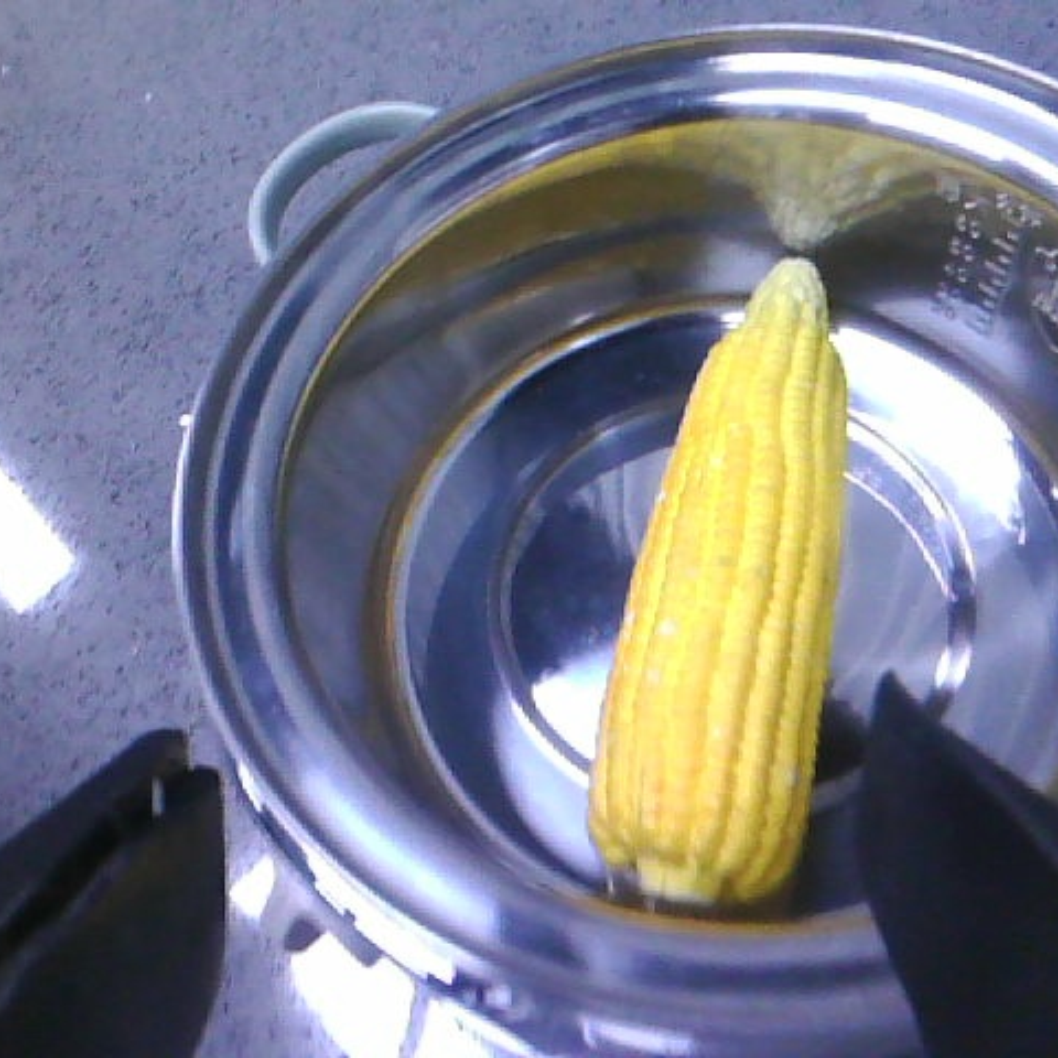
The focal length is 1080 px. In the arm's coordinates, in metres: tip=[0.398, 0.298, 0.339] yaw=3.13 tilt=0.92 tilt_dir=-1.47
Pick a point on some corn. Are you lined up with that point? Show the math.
Corn: pixel (706, 743)
Going straight down, the gripper lands at: (617, 943)
Gap right in the image ≈ 0.018 m
Gap up in the image ≈ 0.045 m
Image right, in the arm's axes = (cos(yaw), sin(yaw)) = (cos(3.13), sin(3.13)) = (-1.000, 0.012)
Image up, in the arm's axes = (-sin(yaw), cos(yaw)) = (-0.012, -1.000)
Move = gap right * image right + gap up * image up = 0.018 * (-1.000, 0.012) + 0.045 * (-0.012, -1.000) = (-0.019, -0.045) m
Target = tip + move = (0.398, 0.298) + (-0.019, -0.045) = (0.379, 0.253) m
Length of the move = sqrt((-0.019)^2 + (-0.045)^2) = 0.049 m
Lined up (within 0.02 m)? 0.049 >= 0.02, so no
